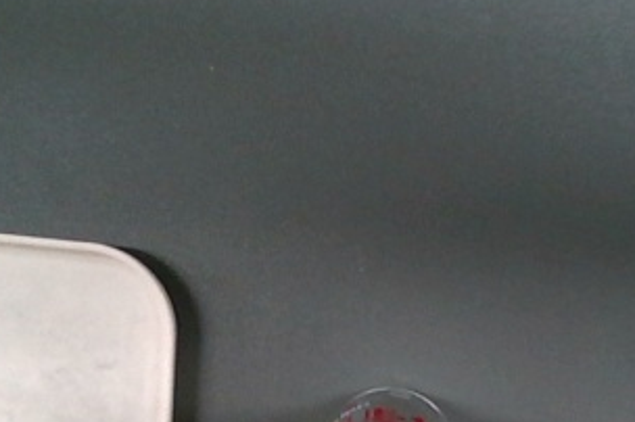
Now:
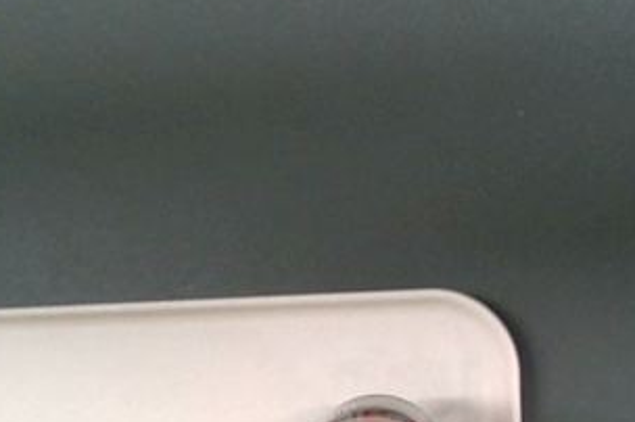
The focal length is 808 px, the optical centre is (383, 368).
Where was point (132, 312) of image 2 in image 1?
out of view
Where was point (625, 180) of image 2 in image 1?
[308, 156]
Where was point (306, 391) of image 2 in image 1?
out of view
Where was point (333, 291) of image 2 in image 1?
out of view
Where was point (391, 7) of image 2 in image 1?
out of view
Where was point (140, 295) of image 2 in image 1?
out of view
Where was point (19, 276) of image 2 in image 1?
out of view
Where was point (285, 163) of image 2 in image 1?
out of view
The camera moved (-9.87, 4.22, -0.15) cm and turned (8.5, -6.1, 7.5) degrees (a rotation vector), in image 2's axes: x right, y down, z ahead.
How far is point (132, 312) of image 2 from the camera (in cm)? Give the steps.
Match in image 1: out of view, so can't triangulate
Estimated depth ≈ 34.6 cm
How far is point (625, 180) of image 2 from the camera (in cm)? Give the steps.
Match in image 1: (308, 156)
Lens distortion: small
Corrected for the turn = (308, 156) rotated by (-8.5, 6.1, -7.5) degrees = (377, 286)
Disparity in x = 377 - 625 = -248 px
Pixels from centre = 377 - 383 = -6 px
Depth = (focal length × move right - pixels from centre × move ahead) / disparity = (808 × (-9.87) - (-6) × (-0.15)) / (-248) = (-7974.96 - 0.9) / (-248) = -7975.86 / (-248) = 32.2 cm
